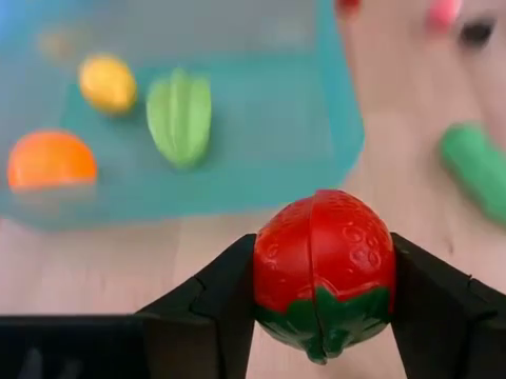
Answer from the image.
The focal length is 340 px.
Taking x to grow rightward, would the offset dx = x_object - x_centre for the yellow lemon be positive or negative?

negative

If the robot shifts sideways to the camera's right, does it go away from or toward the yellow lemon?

away from

